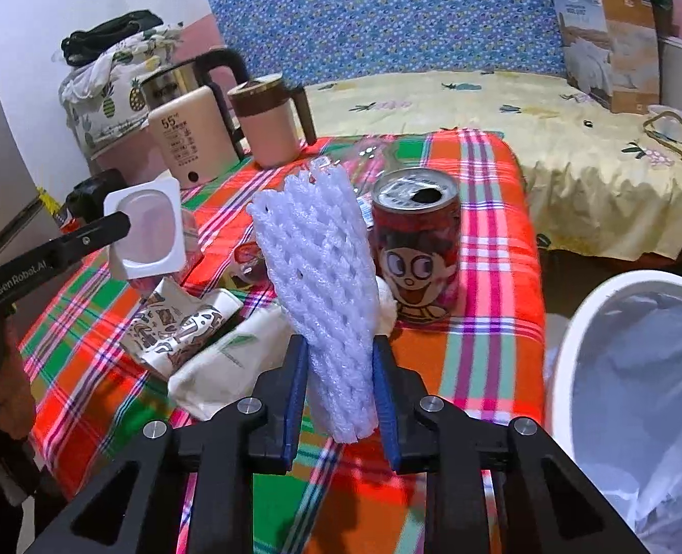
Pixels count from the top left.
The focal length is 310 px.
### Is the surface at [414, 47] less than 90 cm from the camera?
no

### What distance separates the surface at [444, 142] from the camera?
Roughly 38.4 cm.

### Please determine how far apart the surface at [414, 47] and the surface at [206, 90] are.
Around 110.6 cm.

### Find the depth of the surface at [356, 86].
112.4 cm.

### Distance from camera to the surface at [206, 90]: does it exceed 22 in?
no

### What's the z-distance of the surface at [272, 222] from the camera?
Maybe 12.3 cm.

